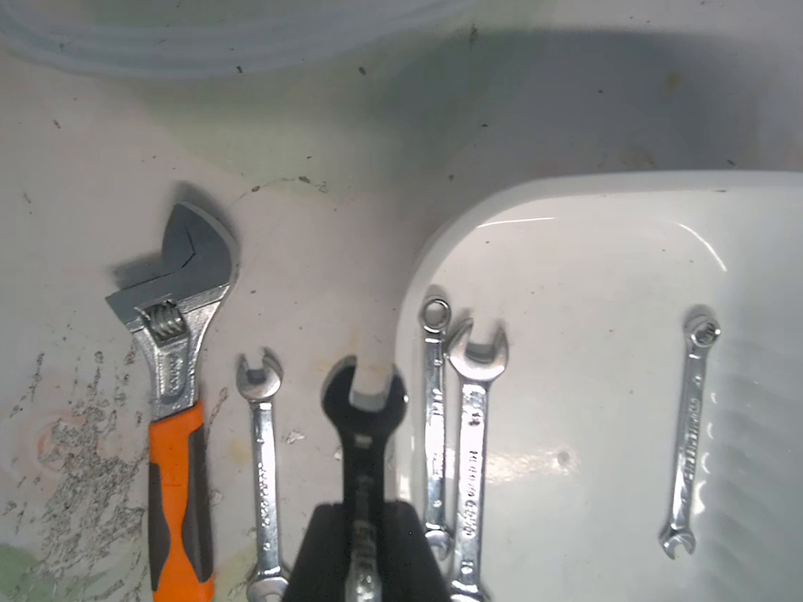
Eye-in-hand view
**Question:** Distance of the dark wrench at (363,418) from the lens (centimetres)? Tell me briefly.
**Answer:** Estimated at 9.1 cm.

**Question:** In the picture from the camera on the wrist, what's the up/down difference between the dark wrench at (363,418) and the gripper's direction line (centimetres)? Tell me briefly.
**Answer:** Just 1.8 cm up.

